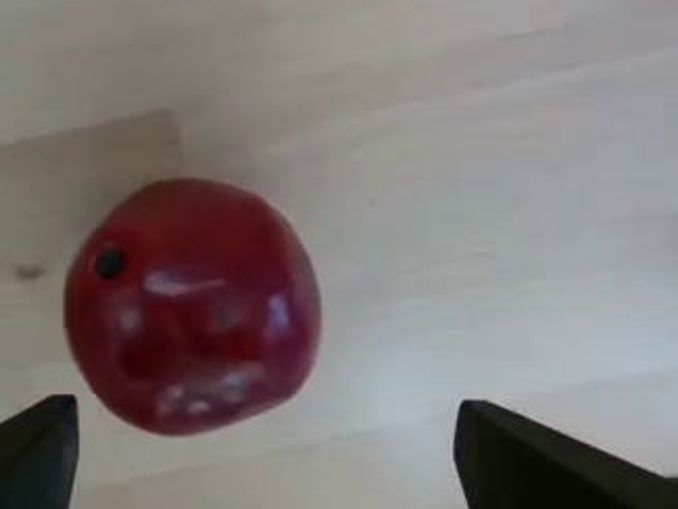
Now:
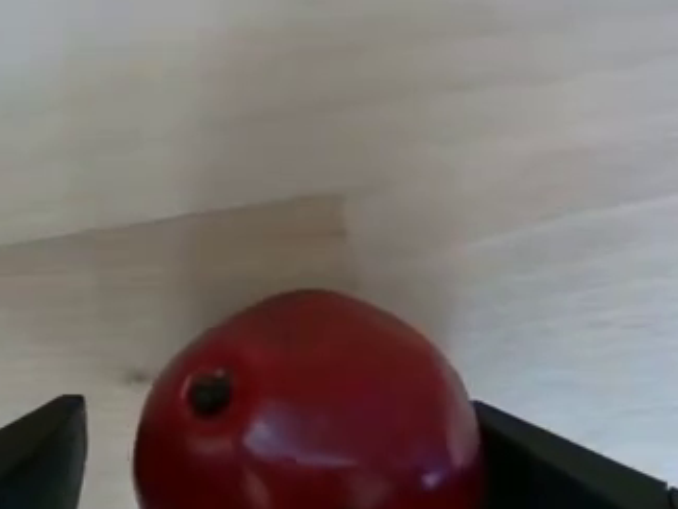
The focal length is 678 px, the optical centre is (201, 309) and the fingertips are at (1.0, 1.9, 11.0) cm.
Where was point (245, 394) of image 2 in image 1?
[137, 256]
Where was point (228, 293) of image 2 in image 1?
[90, 195]
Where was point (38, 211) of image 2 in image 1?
out of view
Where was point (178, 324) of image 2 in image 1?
[54, 223]
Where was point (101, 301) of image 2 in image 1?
out of view
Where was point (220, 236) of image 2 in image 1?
[79, 149]
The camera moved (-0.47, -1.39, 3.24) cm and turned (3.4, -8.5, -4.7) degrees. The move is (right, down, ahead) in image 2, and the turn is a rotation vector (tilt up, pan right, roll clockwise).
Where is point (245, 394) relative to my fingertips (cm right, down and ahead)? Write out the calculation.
Match in image 1: (137, 256)
Lens distortion: small
With the camera's turn undone = (137, 256) rotated by (-3.4, 8.5, 4.7) degrees = (241, 296)
Disparity in y = 296 - 394 = -98 px
Pixels from centre = 296 - 309 = -13 px
Depth = (focal length * move down - pixels from centre * move ahead) / disparity = (678 * (-1.39) - (-13) * 3.24) / (-98) = (-942.42 - (-42.12)) / (-98) = -900.3 / (-98) = 9.2 cm
Right of the camera = (x - centre x) * depth / focal length = (245 - 201) * 9.2 / 678 = 0.6 cm
Down from the camera = (y - centre y) * depth / focal length = (394 - 309) * 9.2 / 678 = 1.2 cm
From the fingertips = (right, down, depth) - fingertips = (0.6, 1.2, 9.2) - (1.0, 1.9, 11.0) = (-0.4, -0.7, -1.8) cm
Would closing now pinch that exact spot? maybe
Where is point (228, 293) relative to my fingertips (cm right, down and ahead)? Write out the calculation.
Match in image 1: (90, 195)
Lens distortion: small
With the camera's turn undone = (90, 195) rotated by (-3.4, 8.5, 4.7) degrees = (200, 233)
Disparity in y = 233 - 293 = -60 px
Pixels from centre = 233 - 309 = -76 px
Depth = (focal length * move down - pixels from centre * move ahead) / disparity = (678 * (-1.39) - (-76) * 3.24) / (-60) = (-942.42 - (-246.24)) / (-60) = -696.18 / (-60) = 11.6 cm
Right of the camera = (x - centre x) * depth / focal length = (228 - 201) * 11.6 / 678 = 0.5 cm
Down from the camera = (y - centre y) * depth / focal length = (293 - 309) * 11.6 / 678 = -0.3 cm
From the fingertips = (right, down, depth) - fingertips = (0.5, -0.3, 11.6) - (1.0, 1.9, 11.0) = (-0.5, -2.2, 0.6) cm
Would closing now pinch that exact spot? no
